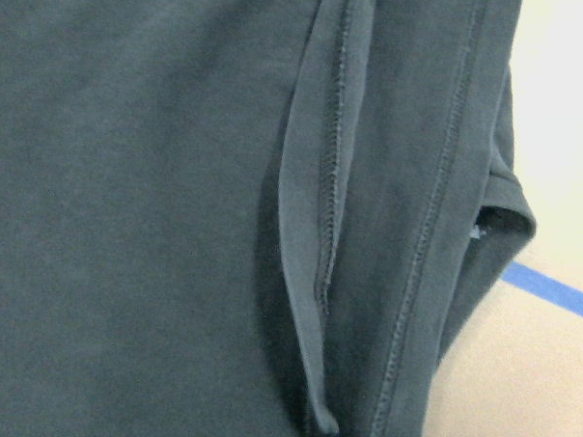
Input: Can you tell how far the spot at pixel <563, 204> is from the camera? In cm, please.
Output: 20 centimeters.
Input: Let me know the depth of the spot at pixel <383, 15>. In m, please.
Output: 0.20 meters.
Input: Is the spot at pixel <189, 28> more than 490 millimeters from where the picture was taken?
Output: No.
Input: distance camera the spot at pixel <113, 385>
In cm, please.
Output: 16 centimeters.
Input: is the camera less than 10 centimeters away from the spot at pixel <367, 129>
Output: No.
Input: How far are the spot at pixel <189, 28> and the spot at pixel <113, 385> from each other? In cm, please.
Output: 15 centimeters.
